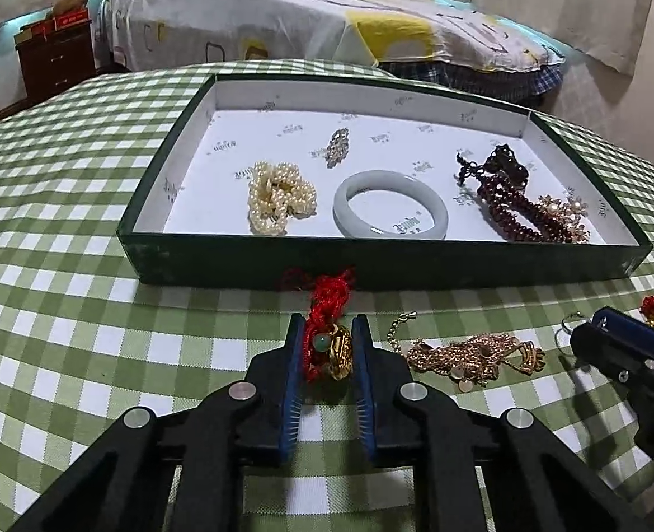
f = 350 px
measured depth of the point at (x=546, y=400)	5 inches.
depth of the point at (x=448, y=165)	10 inches.
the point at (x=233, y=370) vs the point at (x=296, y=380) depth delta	2 inches.
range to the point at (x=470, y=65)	27 inches.
